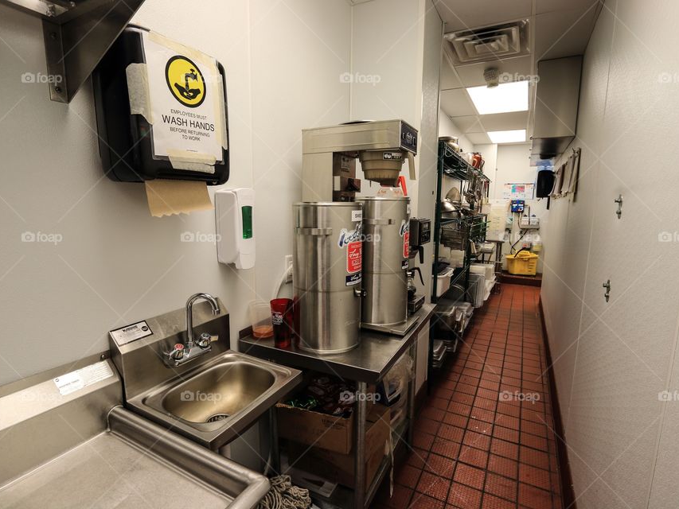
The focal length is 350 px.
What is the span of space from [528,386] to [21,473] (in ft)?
10.5

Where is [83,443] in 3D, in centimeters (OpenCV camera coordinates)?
(-70, 52, 96)

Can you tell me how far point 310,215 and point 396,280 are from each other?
1.85ft

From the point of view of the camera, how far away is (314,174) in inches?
67.2

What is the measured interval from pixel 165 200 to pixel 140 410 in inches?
25.3

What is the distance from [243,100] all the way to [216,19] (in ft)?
0.95

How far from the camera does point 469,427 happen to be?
237 cm

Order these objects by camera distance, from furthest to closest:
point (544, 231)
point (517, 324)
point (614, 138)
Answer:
point (544, 231), point (517, 324), point (614, 138)

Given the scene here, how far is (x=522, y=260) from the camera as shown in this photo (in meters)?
6.77

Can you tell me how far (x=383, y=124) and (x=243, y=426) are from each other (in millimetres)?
1248

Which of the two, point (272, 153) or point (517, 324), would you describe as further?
point (517, 324)

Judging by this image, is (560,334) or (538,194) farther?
(538,194)

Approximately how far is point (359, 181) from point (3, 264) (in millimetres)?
1431

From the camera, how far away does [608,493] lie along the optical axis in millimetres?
1185

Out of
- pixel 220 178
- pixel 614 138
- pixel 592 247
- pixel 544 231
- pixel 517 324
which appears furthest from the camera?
pixel 544 231

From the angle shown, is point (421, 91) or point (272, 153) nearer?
point (272, 153)

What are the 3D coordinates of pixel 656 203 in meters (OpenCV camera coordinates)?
(0.93, -0.15, 1.00)

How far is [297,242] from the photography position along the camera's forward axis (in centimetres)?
144

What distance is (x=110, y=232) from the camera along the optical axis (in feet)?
3.43

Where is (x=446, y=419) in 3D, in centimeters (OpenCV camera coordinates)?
(77, 118, 246)

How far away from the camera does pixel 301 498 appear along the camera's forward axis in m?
1.34

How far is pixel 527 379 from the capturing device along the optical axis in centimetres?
303

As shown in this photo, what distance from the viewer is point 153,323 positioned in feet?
3.85
